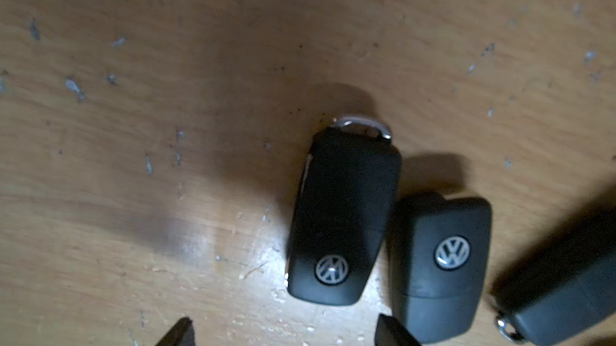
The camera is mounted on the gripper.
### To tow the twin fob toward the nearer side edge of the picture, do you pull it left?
no

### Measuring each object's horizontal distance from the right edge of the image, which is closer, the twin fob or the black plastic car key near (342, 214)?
the twin fob

